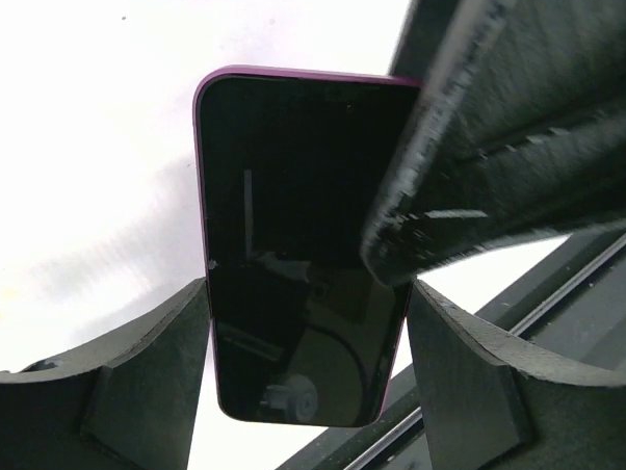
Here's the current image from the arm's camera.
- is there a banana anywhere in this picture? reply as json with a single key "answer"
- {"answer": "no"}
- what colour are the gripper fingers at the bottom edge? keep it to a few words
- black or dark grey
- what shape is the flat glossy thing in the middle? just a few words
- rectangle with rounded corners
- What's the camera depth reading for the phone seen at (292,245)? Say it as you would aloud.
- Thirteen centimetres
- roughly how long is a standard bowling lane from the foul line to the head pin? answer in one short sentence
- it's about 18.3 metres, or 60 feet, long.
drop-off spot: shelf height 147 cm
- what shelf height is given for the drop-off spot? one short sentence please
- the shelf height given for the drop-off spot is 147 cm.
